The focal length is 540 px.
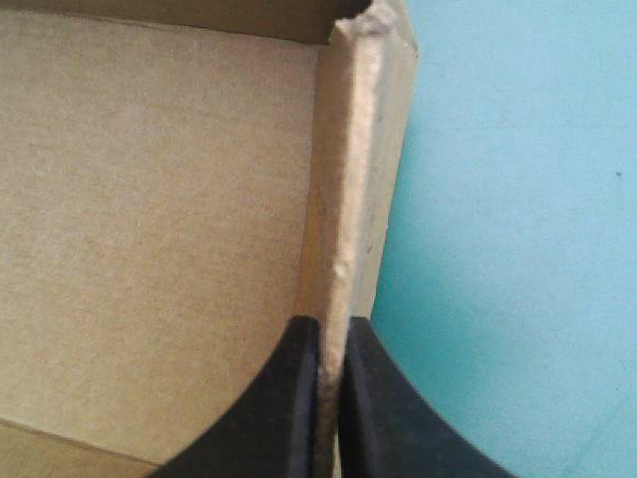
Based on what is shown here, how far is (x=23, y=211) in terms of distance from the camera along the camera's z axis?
221 mm

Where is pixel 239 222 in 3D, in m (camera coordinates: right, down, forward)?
(-0.029, -0.006, 0.199)

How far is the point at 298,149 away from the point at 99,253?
93mm

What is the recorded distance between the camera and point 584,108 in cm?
19.6

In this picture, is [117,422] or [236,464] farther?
[117,422]

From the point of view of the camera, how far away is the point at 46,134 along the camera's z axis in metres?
0.21

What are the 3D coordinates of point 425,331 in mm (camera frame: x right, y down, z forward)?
(41, 36, 208)

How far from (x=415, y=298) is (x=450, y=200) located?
0.04m

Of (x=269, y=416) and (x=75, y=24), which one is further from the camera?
(x=75, y=24)

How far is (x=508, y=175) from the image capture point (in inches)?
7.98

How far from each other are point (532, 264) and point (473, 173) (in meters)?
0.04

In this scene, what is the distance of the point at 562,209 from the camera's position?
199 mm

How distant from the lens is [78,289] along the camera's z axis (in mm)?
222

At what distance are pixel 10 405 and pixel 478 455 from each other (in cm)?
23.0

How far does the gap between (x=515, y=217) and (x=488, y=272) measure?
23 millimetres

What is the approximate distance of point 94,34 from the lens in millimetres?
196

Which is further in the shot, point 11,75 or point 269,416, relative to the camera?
point 11,75

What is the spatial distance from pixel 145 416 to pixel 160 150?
10.8 cm

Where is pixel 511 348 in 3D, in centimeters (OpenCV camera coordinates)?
(7.2, 4.1, 20.4)

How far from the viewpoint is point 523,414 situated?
0.666 ft

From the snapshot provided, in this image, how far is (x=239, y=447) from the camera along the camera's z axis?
72 millimetres
